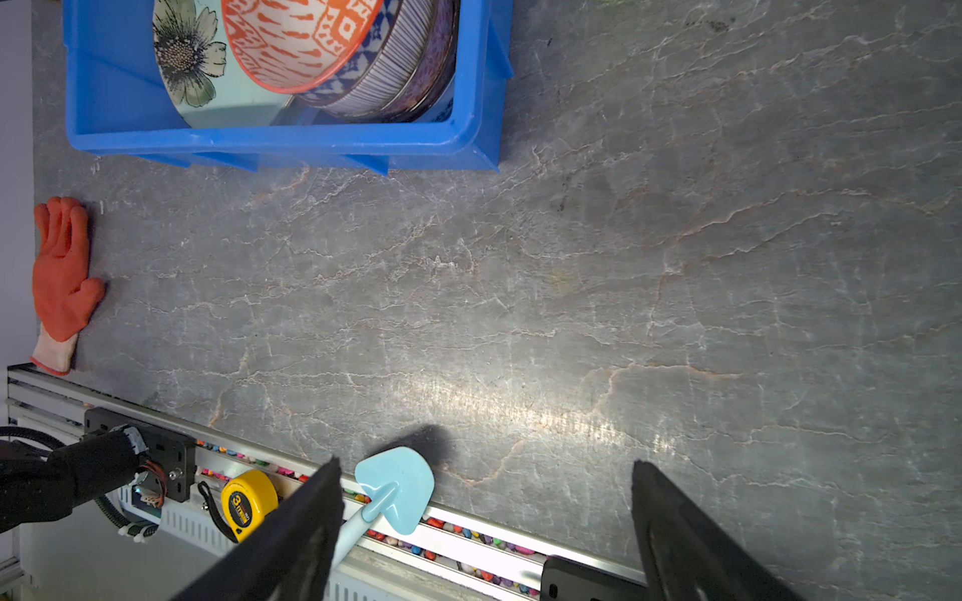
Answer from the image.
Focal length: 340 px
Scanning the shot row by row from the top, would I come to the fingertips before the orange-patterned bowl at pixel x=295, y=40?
No
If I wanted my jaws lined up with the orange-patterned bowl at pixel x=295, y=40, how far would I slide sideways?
4.5 inches to the left
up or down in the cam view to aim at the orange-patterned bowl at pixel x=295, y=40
Up
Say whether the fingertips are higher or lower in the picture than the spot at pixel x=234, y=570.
Higher
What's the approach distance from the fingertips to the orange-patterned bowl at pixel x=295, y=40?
About 7.4 inches
